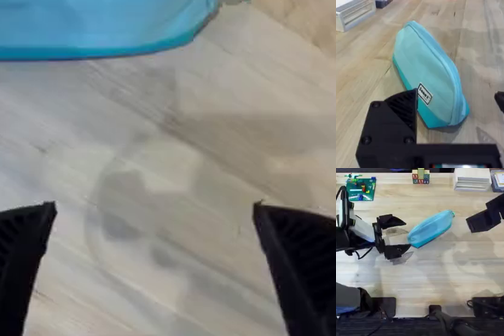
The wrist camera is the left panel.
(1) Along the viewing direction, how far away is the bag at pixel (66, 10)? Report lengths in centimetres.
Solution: I'd say 32.4 centimetres.
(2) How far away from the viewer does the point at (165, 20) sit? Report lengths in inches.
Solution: Close to 13.8 inches.
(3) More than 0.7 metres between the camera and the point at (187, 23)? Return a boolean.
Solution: False
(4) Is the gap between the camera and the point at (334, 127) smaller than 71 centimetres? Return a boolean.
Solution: True
